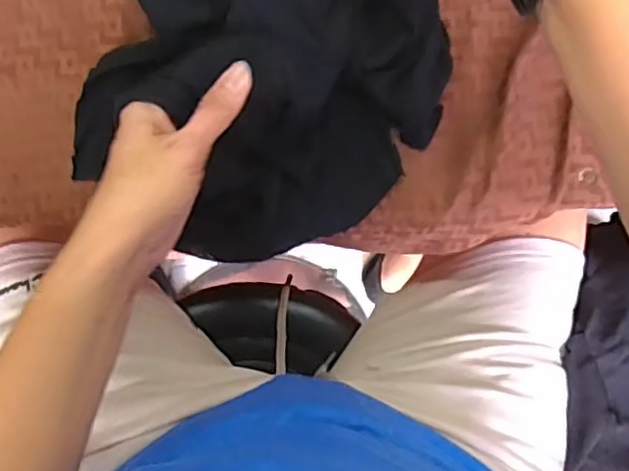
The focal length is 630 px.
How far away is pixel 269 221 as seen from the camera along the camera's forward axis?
0.431m

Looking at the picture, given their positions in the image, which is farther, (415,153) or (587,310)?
(587,310)

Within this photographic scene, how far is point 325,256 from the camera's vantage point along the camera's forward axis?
1106 mm

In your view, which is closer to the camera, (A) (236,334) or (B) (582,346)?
(B) (582,346)

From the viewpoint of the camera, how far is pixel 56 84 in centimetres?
40.8

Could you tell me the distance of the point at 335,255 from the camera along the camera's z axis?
1096mm

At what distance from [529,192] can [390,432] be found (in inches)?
7.55

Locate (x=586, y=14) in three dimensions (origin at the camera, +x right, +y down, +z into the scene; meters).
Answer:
(0.118, -0.097, 0.275)

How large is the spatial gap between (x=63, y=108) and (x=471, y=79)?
0.932ft

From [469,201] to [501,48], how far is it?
112mm

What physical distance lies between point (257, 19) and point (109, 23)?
0.117m

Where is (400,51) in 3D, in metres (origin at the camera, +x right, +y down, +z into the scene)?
(0.057, -0.124, 0.415)

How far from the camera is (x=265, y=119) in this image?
393 millimetres

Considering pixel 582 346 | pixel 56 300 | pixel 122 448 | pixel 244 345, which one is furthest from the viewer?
pixel 244 345

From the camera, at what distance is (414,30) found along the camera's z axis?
1.359 ft

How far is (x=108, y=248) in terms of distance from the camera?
31.7 centimetres

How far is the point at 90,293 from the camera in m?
0.317

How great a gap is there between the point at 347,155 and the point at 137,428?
10.55 inches

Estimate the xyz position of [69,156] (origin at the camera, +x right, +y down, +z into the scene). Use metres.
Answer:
(-0.164, -0.053, 0.405)

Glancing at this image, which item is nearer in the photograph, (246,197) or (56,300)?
(56,300)

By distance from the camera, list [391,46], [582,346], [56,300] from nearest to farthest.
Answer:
[56,300]
[391,46]
[582,346]

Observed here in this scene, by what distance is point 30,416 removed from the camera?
31.9 centimetres
